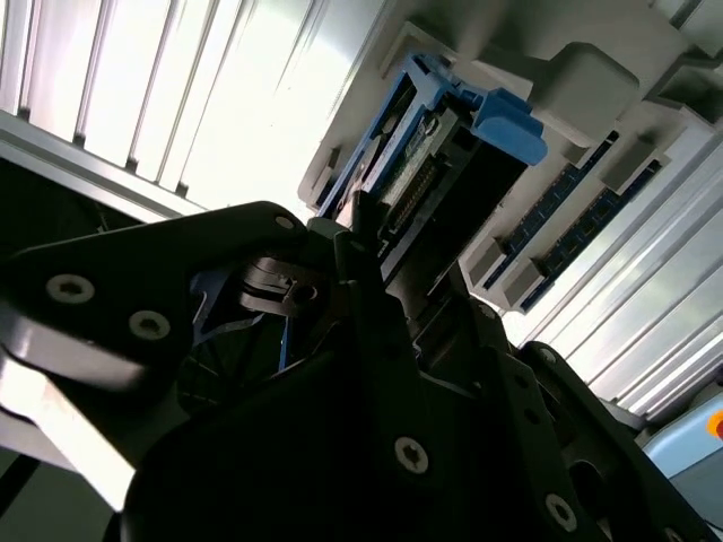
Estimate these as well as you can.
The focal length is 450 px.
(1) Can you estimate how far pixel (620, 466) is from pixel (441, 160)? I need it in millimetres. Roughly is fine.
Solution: 86 mm
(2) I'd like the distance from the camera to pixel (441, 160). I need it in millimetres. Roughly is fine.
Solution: 125 mm
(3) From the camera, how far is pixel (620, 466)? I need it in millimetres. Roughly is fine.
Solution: 96 mm
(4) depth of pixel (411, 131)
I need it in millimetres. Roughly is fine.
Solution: 159 mm
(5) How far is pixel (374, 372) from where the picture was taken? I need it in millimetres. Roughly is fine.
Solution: 78 mm
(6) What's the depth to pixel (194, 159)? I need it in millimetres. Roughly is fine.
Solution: 329 mm
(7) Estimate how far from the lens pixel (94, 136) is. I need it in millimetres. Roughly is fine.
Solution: 323 mm
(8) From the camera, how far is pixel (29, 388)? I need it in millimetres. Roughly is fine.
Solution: 67 mm
